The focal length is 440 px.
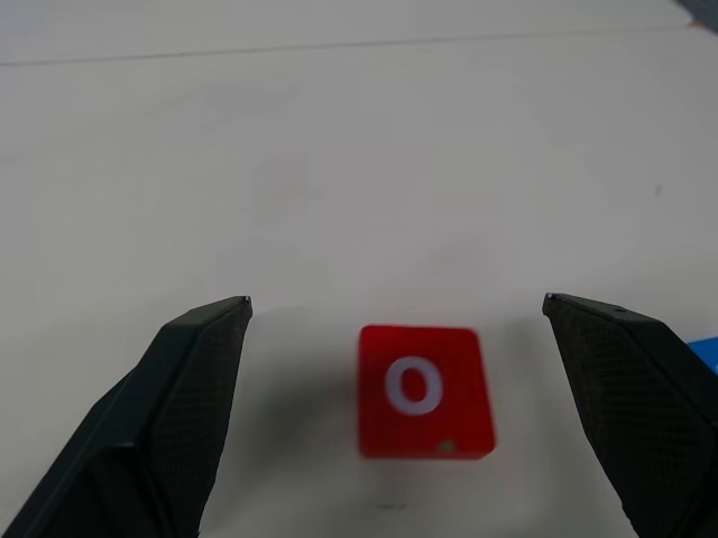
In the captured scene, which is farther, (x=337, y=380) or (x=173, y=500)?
(x=337, y=380)

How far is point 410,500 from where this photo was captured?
10.2 cm

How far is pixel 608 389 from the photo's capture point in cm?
7.9

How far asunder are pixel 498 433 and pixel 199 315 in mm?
77

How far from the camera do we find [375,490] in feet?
0.34

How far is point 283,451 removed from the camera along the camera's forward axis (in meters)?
0.10

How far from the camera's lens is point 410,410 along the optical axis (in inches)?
4.23

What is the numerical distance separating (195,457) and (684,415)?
7.2 centimetres

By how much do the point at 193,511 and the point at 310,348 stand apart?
53mm

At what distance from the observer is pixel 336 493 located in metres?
0.10

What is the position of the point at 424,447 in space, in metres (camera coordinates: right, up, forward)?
(0.017, -0.042, 0.104)

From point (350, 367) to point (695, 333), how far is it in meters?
0.11

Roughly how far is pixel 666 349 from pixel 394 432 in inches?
2.34

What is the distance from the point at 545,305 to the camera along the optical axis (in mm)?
102

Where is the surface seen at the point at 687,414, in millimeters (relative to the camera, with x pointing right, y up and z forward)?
(46, -20, 60)

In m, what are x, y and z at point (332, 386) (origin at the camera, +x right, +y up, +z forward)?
(-0.005, -0.030, 0.114)

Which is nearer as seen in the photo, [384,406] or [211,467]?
[211,467]

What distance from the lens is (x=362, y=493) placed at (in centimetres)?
10.1

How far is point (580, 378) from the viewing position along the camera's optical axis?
90 mm

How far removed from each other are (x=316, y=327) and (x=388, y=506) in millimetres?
47
